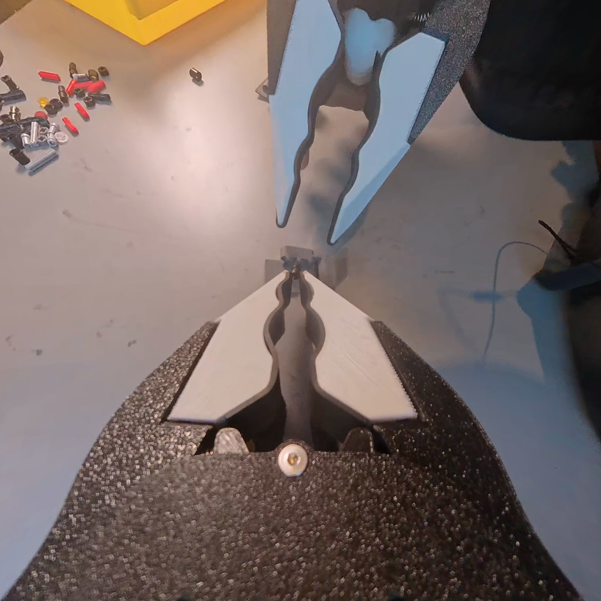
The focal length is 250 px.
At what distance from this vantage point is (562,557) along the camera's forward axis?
13.0 cm

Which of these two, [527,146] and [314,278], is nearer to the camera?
[314,278]

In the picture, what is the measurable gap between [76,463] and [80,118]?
25.9 cm

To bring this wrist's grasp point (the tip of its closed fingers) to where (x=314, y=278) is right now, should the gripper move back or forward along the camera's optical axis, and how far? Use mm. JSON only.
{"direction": "back", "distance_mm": 27}

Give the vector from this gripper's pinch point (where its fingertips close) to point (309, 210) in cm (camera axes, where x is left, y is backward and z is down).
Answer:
(-0.7, -4.3, -5.5)

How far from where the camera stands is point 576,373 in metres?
0.164

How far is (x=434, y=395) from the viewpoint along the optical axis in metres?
0.070

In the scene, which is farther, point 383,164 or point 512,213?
point 512,213

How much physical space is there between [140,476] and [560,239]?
27.3cm

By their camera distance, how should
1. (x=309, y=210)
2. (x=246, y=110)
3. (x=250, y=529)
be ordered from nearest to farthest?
(x=250, y=529) → (x=309, y=210) → (x=246, y=110)

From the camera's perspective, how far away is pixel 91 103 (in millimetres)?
215

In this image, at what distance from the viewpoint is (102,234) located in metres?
0.176

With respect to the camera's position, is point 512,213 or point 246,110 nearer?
point 512,213

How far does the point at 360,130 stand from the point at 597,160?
224 mm

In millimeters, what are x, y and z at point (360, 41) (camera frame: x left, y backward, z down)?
(-33, -139, -142)

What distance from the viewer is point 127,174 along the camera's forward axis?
19.6 centimetres

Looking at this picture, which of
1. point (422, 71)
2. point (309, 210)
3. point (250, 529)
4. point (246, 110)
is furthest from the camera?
point (246, 110)

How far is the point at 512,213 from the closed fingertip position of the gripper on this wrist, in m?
0.192

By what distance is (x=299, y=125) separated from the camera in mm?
130

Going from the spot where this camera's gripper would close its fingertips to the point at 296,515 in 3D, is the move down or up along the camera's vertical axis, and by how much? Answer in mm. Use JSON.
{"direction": "down", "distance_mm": 52}

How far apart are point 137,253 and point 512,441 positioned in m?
0.264

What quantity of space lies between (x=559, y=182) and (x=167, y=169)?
1.101 feet

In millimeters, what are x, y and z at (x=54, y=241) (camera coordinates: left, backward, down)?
(168, -172, -40)

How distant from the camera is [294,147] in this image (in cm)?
13.4

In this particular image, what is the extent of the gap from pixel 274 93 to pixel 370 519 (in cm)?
16.7

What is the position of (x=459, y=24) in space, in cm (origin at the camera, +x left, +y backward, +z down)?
(-7.0, -11.2, -12.2)

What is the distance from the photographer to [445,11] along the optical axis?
0.111 m
